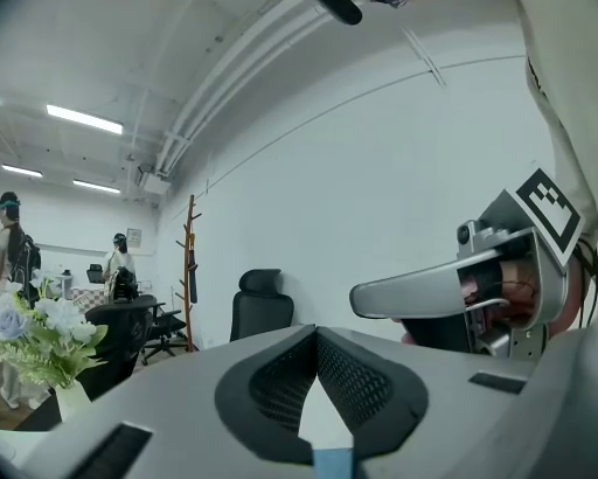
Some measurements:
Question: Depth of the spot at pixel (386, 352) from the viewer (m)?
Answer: 0.065 m or so.

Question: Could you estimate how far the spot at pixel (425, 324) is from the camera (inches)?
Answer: Somewhere near 3.7 in.

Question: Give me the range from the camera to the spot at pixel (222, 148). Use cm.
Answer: 201.3 cm from the camera.

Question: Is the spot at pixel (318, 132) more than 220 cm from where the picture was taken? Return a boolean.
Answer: false

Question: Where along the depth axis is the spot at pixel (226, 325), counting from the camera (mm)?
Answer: 1553 mm from the camera.

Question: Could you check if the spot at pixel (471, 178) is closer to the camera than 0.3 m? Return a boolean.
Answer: false

